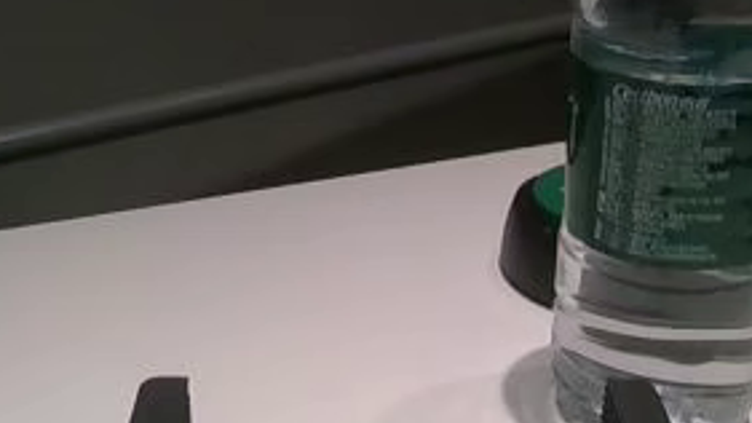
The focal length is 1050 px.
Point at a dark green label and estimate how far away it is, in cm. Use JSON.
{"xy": [681, 164], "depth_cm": 27.6}
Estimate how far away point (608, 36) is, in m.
0.278
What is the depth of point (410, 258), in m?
0.428
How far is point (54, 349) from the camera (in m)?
0.376
